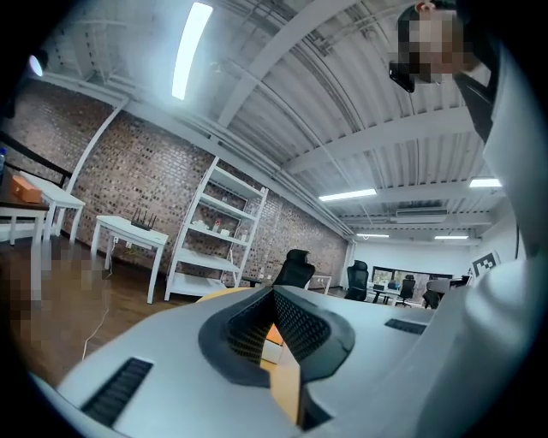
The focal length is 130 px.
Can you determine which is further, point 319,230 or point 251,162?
point 319,230

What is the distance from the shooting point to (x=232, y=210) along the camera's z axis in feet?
5.743

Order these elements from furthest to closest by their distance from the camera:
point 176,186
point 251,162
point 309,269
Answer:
point 251,162, point 176,186, point 309,269

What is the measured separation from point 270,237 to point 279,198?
3.212 ft

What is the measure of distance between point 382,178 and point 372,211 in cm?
185.6

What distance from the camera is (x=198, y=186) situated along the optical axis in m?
2.052

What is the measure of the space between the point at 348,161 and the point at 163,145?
11.048ft

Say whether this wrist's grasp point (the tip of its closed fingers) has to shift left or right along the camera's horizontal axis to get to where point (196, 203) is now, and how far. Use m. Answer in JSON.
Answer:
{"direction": "left", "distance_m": 0.956}

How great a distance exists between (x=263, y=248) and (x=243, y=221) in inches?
30.40

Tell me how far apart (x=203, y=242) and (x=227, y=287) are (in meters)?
0.999

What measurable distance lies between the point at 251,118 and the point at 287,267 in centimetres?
238.1

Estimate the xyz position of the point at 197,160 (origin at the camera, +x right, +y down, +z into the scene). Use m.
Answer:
(-1.375, -1.025, 2.031)

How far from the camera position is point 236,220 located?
2.468 meters

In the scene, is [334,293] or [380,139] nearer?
[380,139]

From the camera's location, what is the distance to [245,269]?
8.316ft

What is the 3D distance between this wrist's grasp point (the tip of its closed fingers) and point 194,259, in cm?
179.9

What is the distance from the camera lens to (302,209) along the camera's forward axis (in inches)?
145.72

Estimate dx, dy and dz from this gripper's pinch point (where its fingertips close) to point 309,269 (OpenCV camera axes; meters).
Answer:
(0.339, 0.462, 1.087)

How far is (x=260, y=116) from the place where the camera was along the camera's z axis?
182.8 cm

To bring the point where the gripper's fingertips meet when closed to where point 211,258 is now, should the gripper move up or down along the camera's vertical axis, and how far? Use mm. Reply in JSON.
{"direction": "down", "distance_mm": 604}

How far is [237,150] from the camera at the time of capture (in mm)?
2225

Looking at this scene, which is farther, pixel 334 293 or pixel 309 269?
pixel 334 293

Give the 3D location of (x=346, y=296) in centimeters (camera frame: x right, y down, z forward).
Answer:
(117.5, 129.1, 176.5)

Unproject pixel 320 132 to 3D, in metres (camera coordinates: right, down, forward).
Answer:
(0.752, -1.378, 1.816)

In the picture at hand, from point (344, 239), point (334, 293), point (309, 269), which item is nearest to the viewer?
point (309, 269)

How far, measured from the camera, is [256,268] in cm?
270.5

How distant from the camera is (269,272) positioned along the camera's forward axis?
9.635 feet
